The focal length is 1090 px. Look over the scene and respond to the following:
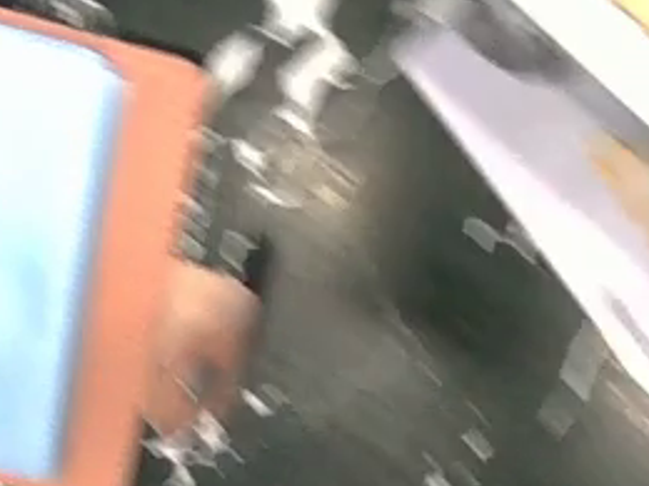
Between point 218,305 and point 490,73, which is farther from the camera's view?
point 218,305

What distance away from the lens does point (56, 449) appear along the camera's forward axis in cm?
23.7

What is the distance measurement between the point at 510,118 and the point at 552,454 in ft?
0.237

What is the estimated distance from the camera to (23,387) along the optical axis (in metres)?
0.230

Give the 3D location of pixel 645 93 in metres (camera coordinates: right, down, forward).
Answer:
(0.048, -0.022, 0.167)

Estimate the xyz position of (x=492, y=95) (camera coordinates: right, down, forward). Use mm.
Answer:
(32, -27, 211)

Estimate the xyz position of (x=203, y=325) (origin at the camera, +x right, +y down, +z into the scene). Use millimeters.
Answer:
(-26, 18, 233)

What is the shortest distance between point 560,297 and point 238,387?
0.234 feet

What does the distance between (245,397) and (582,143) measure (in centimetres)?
8.9

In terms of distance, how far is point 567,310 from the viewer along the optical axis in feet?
0.722

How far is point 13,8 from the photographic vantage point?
221 mm

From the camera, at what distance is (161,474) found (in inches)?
9.62

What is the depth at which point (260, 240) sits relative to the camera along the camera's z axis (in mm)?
226

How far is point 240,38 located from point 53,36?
0.119 ft

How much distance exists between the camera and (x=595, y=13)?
16.6 cm

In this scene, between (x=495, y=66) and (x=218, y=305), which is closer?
(x=495, y=66)

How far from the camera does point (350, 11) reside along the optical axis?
21.2 centimetres

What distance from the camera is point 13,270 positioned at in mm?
223

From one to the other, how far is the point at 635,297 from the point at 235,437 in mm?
91

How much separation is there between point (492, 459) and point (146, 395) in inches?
3.04
